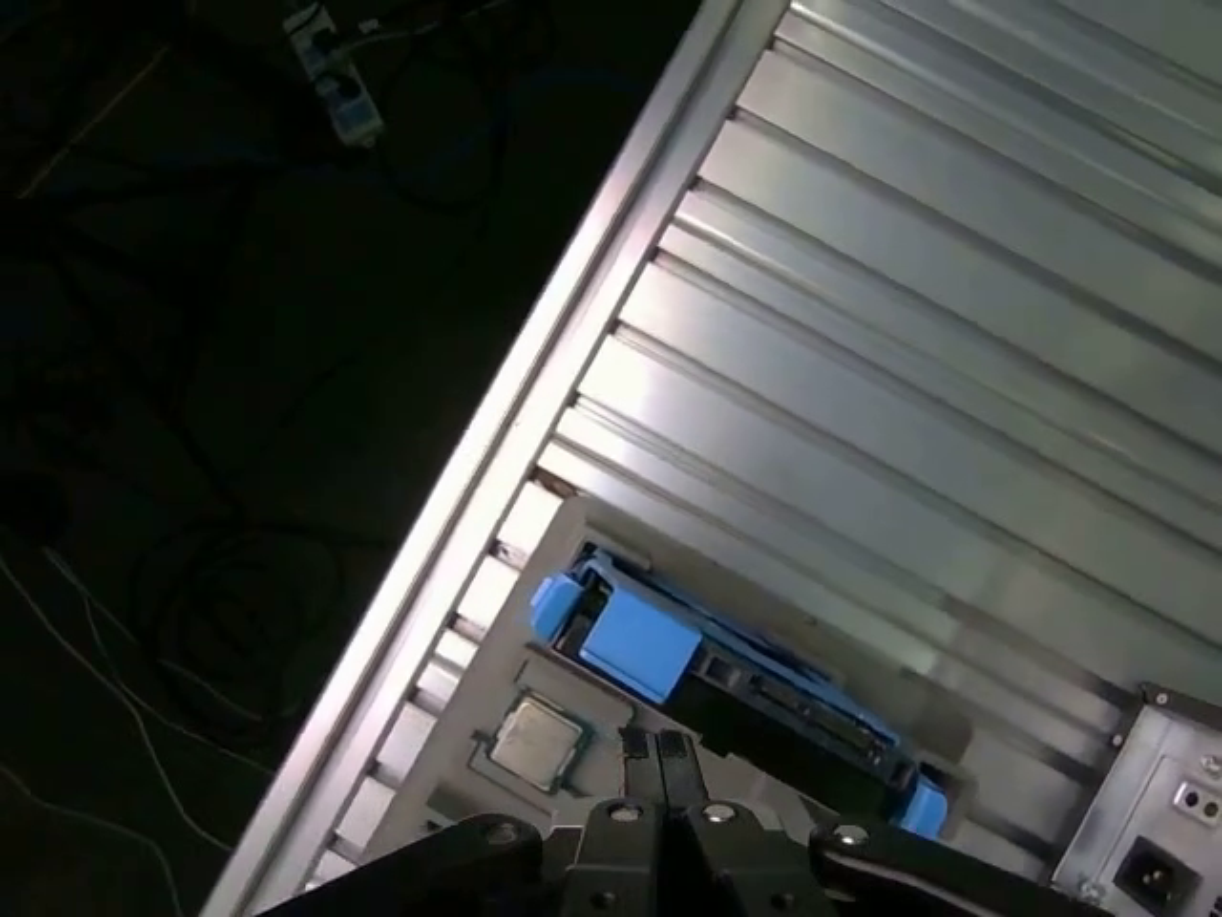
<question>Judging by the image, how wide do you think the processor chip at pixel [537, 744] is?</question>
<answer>1.3 in</answer>
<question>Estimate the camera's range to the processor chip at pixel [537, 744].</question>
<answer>13.2 in</answer>
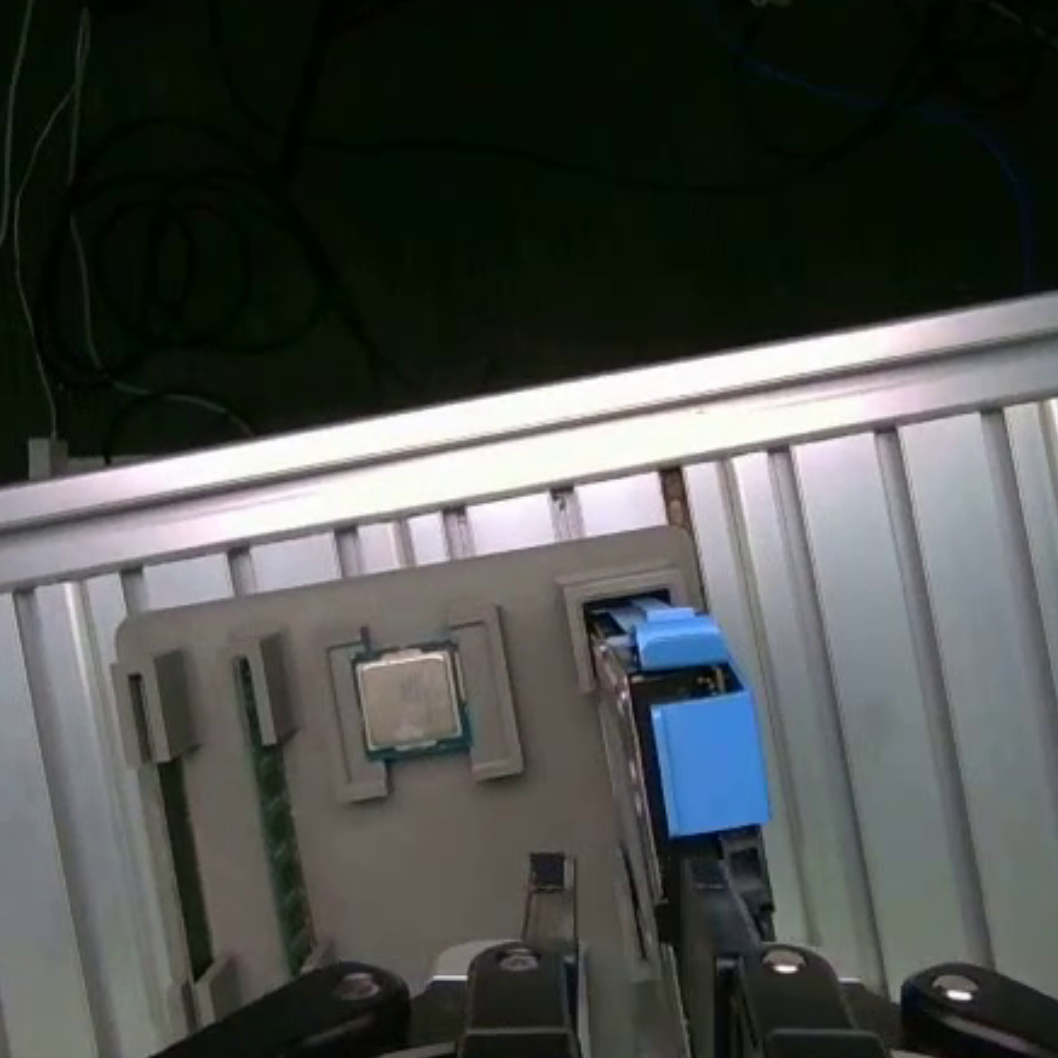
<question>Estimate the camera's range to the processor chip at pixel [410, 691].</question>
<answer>12.8 in</answer>
